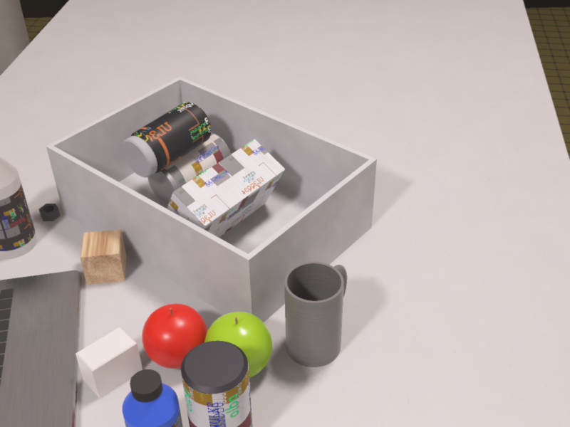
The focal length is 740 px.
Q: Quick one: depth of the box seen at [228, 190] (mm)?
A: 991mm
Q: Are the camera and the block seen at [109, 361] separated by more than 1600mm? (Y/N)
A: N
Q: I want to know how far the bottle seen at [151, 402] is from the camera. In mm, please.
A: 711mm
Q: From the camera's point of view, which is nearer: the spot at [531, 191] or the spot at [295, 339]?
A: the spot at [295, 339]
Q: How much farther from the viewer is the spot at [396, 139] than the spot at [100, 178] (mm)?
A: 279mm
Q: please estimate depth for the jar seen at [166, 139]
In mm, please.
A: 1037mm
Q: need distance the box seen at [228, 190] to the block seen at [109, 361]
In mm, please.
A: 285mm
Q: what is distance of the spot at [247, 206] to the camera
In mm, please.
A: 1045mm
